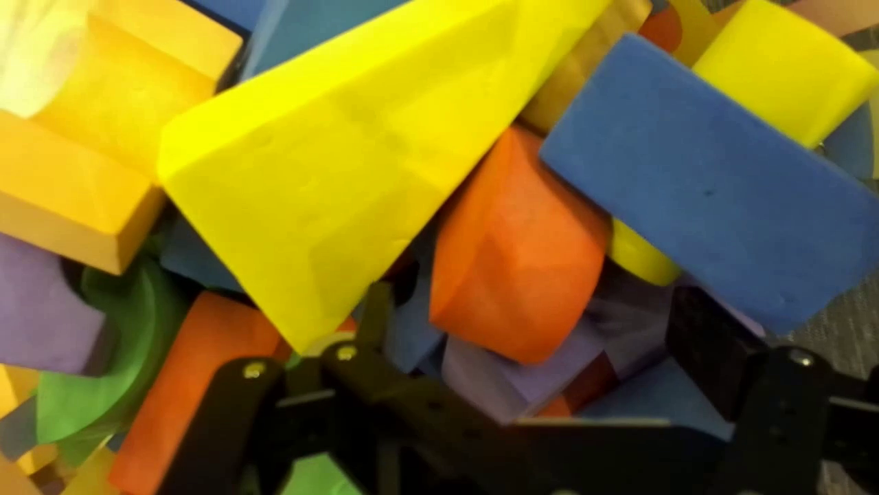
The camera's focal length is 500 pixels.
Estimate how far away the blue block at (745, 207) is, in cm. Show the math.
Physical span ≈ 7.7 cm
Opposite edges: (587, 84), (849, 288)
Span in pixels = √((849 − 587)² + (288 − 84)²) = 332 px
Depth = focal length × physical span / span in pixels = 500 × 7.7 / 332 = 11.6 cm
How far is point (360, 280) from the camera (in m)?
0.15
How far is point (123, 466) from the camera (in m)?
0.18
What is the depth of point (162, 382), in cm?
18.1
